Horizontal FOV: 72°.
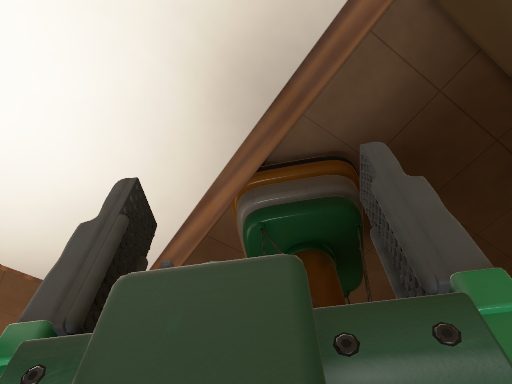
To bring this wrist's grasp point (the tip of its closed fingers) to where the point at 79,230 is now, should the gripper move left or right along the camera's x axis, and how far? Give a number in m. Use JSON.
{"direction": "left", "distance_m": 0.061}

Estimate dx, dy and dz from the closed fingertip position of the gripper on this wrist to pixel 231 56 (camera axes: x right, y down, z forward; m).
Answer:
(-0.023, -0.134, 0.197)

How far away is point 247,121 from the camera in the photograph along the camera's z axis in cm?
39.4

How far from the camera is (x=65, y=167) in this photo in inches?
16.52

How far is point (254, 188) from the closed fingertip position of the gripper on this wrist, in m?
1.016

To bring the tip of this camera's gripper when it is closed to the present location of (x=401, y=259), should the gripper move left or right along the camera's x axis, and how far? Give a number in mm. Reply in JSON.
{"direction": "right", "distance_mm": 48}

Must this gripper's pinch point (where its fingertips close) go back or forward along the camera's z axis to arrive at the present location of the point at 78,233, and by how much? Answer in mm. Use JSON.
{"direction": "back", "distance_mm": 34}

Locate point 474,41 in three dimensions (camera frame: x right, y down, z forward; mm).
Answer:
(667, -459, 1082)

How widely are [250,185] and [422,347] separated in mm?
1131

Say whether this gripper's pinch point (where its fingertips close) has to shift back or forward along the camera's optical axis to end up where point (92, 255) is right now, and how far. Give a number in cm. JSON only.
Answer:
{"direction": "back", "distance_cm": 4.4}

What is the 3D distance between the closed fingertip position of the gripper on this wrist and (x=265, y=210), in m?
0.937

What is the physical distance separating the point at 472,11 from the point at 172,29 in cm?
83.2

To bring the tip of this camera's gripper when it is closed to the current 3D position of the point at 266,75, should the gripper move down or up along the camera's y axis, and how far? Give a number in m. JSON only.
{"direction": "up", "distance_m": 0.118}

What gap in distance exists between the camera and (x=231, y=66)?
0.361 metres

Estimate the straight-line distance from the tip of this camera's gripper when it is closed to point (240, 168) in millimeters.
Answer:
287

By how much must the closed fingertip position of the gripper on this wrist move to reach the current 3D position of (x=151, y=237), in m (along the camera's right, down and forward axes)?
(-0.045, 0.023, 0.001)

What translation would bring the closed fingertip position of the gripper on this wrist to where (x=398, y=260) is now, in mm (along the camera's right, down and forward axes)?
(48, 24, -43)

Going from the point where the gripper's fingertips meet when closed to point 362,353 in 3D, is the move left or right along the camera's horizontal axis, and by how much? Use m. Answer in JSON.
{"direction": "right", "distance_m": 0.021}

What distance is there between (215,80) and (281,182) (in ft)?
2.686

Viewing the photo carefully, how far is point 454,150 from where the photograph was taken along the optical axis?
129.4 centimetres
